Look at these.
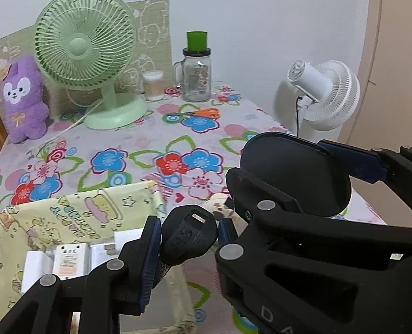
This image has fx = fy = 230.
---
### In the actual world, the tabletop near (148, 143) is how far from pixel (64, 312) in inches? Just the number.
15.9

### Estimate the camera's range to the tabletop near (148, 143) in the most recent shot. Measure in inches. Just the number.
17.5

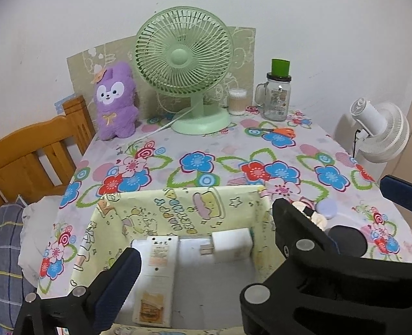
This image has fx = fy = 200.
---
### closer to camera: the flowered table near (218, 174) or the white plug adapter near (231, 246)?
white plug adapter

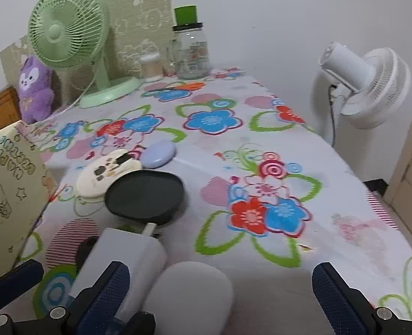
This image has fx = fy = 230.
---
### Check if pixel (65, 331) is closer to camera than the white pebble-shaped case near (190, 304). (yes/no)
yes

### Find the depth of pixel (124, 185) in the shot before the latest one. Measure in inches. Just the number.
15.0

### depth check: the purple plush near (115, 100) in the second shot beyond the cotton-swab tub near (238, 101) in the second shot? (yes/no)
no

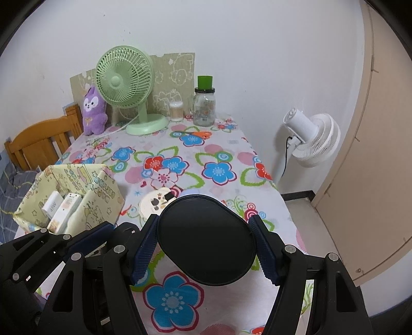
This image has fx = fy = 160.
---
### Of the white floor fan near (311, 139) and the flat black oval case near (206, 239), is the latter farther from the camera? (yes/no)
no

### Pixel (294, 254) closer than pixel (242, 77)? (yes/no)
yes

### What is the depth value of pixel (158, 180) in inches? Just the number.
13.7

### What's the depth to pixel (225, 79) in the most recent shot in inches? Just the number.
22.9

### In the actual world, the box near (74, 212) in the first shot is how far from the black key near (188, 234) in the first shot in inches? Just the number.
6.4

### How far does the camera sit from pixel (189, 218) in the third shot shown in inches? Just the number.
7.0

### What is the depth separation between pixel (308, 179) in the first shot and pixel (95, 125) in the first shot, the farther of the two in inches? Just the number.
14.1

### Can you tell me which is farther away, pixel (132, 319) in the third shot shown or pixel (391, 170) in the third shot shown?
pixel (391, 170) in the third shot shown

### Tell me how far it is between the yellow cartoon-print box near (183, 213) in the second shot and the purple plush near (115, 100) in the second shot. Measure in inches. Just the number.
16.7

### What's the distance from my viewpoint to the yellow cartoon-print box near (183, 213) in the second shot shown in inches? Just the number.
9.1

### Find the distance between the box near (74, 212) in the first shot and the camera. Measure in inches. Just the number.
8.4

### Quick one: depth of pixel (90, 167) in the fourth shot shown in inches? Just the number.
9.1

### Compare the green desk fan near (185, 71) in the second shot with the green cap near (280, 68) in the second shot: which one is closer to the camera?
green desk fan

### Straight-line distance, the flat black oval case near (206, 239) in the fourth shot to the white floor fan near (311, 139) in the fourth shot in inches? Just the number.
27.7

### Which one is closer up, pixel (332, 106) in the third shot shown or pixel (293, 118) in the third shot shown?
pixel (293, 118) in the third shot shown

